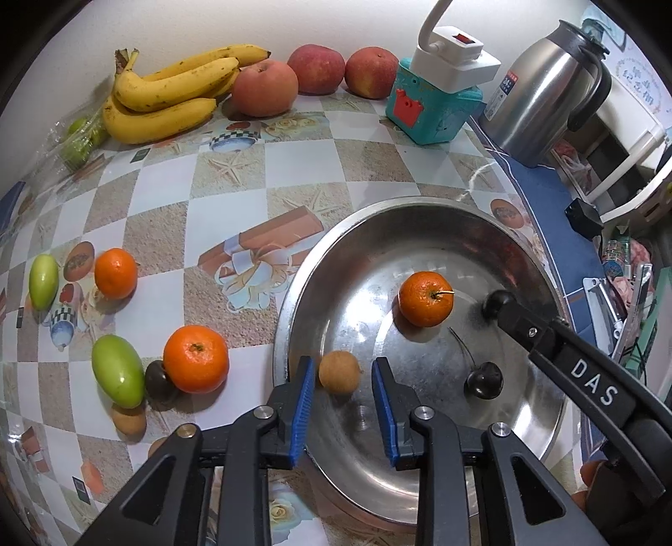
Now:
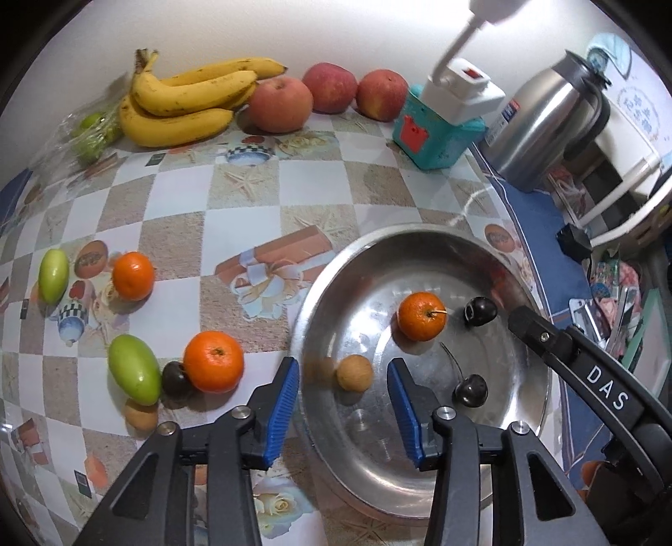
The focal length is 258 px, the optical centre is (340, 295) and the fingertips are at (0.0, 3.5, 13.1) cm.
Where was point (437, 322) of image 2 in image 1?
[443, 304]
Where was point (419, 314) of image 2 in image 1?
[423, 296]
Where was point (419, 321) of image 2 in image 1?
[423, 304]
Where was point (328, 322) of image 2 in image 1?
[319, 310]
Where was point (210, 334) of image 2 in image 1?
[190, 329]
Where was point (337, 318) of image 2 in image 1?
[330, 304]
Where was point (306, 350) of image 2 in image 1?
[293, 342]
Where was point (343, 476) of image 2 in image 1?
[340, 481]
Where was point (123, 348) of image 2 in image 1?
[105, 349]
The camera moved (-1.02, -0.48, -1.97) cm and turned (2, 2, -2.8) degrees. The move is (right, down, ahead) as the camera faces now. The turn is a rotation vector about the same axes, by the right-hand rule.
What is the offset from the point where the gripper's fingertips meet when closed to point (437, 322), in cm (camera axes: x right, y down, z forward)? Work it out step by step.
Same point in image 1: (443, 304)
Lens distortion: small
Without the rotation = (443, 304) rotated by (-2, -2, 2.8) degrees = (432, 318)
Shift in x = 432 - 437 = -5 px, too small to triangulate
Depth by eye ≈ 17.4 cm
Right of the camera ≈ 6.9 cm
Down from the camera ≈ 1.9 cm
From the fingertips = (right, down, depth) - fingertips = (6.9, 1.9, 17.4) - (0.0, 3.5, 13.1) = (6.9, -1.6, 4.3) cm
If I closed now, would that point be between the fingertips? no
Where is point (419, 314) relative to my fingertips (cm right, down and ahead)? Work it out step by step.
Same point in image 1: (423, 296)
Lens distortion: small
Without the rotation = (423, 296) rotated by (-2, -2, 2.8) degrees = (413, 309)
Shift in x = 413 - 419 = -6 px, too small to triangulate
Depth by eye ≈ 17.4 cm
Right of the camera ≈ 5.5 cm
Down from the camera ≈ 1.3 cm
From the fingertips = (right, down, depth) - fingertips = (5.5, 1.3, 17.4) - (0.0, 3.5, 13.1) = (5.5, -2.2, 4.3) cm
If I closed now, would that point be between the fingertips? no
